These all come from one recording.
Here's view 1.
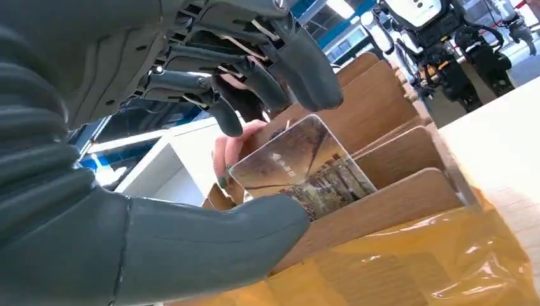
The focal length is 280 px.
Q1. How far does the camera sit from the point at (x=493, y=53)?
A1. 42.7 inches

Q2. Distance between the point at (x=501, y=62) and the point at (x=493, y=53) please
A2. 1.9 inches

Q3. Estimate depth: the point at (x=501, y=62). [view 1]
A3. 42.1 inches

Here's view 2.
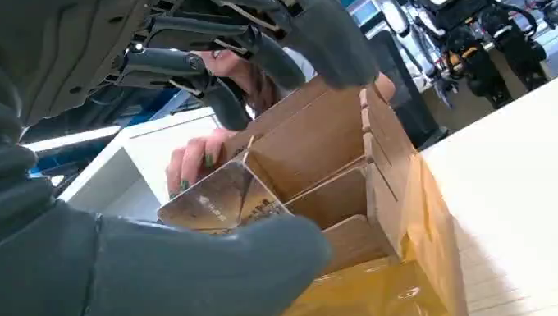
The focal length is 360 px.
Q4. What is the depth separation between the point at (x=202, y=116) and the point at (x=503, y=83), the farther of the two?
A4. 25.0 inches

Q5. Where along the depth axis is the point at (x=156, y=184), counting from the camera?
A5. 17.9 inches

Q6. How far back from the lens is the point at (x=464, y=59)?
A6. 49.5 inches

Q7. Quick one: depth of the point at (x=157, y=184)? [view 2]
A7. 18.0 inches

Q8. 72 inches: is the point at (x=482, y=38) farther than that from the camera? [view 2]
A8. nope

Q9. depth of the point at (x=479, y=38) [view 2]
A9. 48.6 inches

